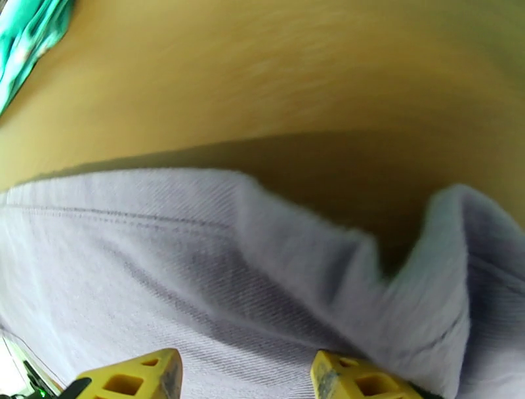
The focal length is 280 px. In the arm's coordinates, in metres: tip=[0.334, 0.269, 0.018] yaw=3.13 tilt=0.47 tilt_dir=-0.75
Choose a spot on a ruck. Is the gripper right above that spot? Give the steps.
Ruck: pixel (452, 275)
Spot straight below the gripper: (269, 347)
Error right in the image ≈ 0.059 m
Error up in the image ≈ 0.036 m
Image right, in the arm's axes = (cos(yaw), sin(yaw)) = (cos(3.13), sin(3.13)) = (-1.000, 0.012)
Image up, in the arm's axes = (-sin(yaw), cos(yaw)) = (-0.012, -1.000)
Move = error right · image right + error up · image up = 0.059 · (-1.000, 0.012) + 0.036 · (-0.012, -1.000) = (-0.059, -0.035) m
New position = tip + move = (0.334, 0.269) + (-0.059, -0.035) = (0.275, 0.234) m
Distance to move = √((-0.059)² + (-0.035)²) = 0.069 m
Lined up (within 0.02 m)? 0.069 ≥ 0.02, so no
